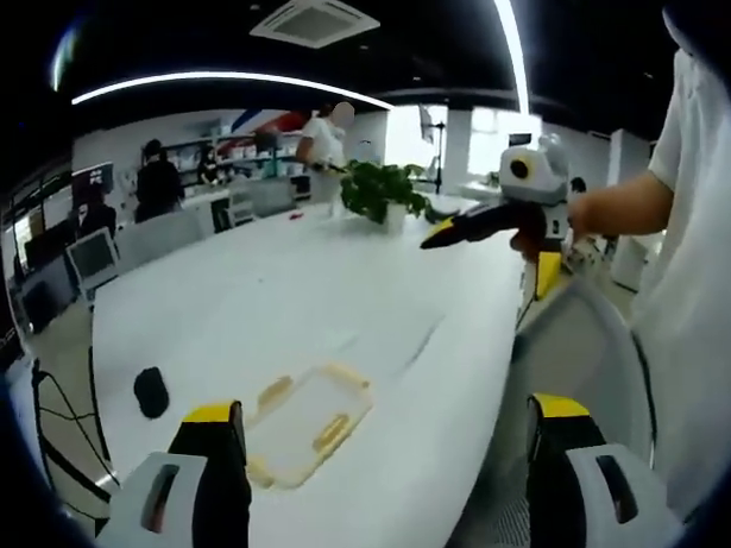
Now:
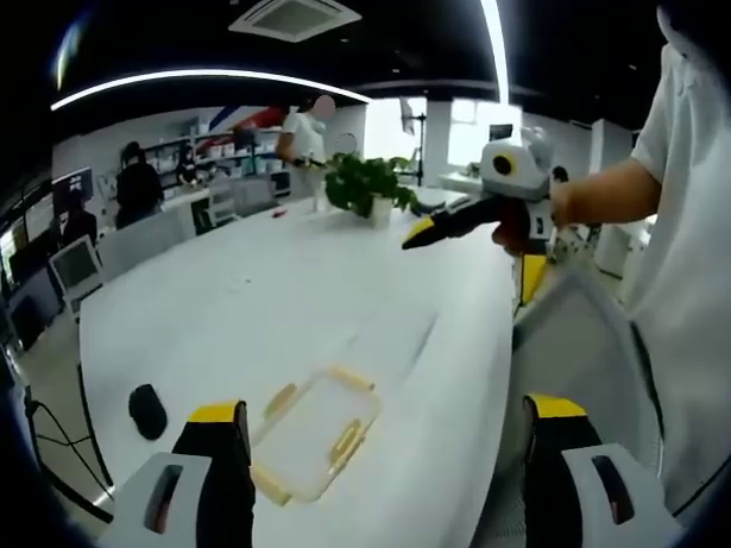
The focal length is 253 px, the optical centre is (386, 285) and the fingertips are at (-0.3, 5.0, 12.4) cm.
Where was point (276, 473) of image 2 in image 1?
[262, 458]
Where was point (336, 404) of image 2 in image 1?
[328, 399]
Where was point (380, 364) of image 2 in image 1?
[378, 364]
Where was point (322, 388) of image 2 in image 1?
[316, 383]
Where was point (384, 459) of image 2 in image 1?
[369, 453]
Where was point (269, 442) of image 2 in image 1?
[258, 431]
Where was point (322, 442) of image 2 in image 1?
[311, 433]
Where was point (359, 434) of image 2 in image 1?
[347, 428]
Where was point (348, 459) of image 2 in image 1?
[334, 450]
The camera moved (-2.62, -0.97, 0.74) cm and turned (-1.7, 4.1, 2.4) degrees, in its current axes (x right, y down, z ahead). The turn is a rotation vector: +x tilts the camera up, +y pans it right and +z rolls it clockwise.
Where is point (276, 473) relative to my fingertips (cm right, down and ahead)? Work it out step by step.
Match in image 1: (262, 458)
Lens distortion: noticeable, but triangulation still works here
Without the rotation = (262, 458) rotated by (1.7, -4.1, -2.4) degrees = (249, 459)
Shift in x = 249 - 276 = -27 px
Pixels from centre = 249 - 386 = -137 px
Depth = (focal length * move right - pixels from centre * move ahead) / shift = (253 * (-2.62) - (-137) * 0.74) / (-27) = (-662.86 - (-101.38)) / (-27) = -561.48 / (-27) = 20.8 cm
Right of the camera: about -12.5 cm
Down from the camera: about 21.4 cm
From the fingertips = (right, down, depth) - fingertips = (-12.5, 21.4, 20.8) - (-0.3, 5.0, 12.4) = (-12.2, 16.4, 8.4) cm
If I closed now, would that point be between the fingertips? no
